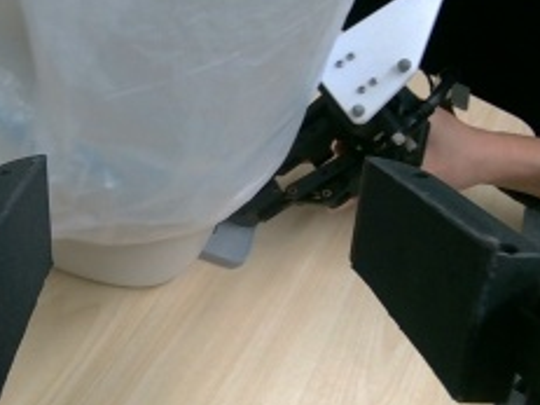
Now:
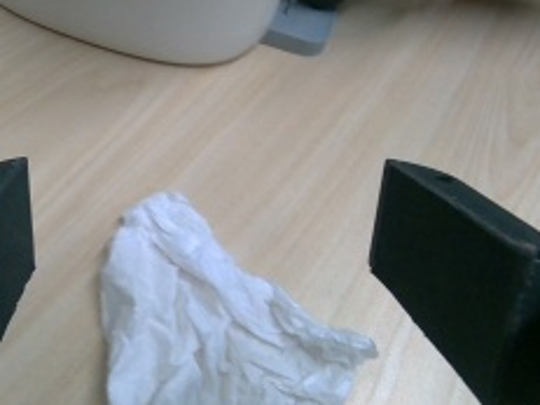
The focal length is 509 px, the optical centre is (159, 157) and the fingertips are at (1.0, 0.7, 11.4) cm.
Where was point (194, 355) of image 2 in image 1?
out of view
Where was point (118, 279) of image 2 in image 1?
out of view
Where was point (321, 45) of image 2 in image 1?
[242, 261]
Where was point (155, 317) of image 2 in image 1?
out of view
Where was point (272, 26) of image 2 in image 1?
[204, 249]
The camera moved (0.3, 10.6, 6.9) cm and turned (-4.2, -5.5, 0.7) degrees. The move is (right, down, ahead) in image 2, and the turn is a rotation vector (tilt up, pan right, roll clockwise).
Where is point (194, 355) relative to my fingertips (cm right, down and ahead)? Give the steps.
Same point in image 1: out of view, so can't triangulate
Depth ≈ 17.3 cm
Right of the camera = (x − centre x) × depth ÷ focal length = (194 − 159) × 17.3 ÷ 509 = 1.2 cm
Down from the camera = (y − centre y) × depth ÷ focal length = (355 − 157) × 17.3 ÷ 509 = 6.7 cm
From the fingertips = (right, down, depth) − fingertips = (1.2, 6.7, 17.3) − (1.0, 0.7, 11.4) = (0.2, 6.0, 5.9) cm
Between the fingers? no
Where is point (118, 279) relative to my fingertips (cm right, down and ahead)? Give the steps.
Same point in image 1: out of view, so can't triangulate
Depth ≈ 17.8 cm
Right of the camera = (x − centre x) × depth ÷ focal length = (118 − 159) × 17.8 ÷ 509 = -1.4 cm
Down from the camera = (y − centre y) × depth ÷ focal length = (279 − 157) × 17.8 ÷ 509 = 4.3 cm
From the fingertips = (right, down, depth) − fingertips = (-1.4, 4.3, 17.8) − (1.0, 0.7, 11.4) = (-2.4, 3.6, 6.4) cm
Between the fingers? no
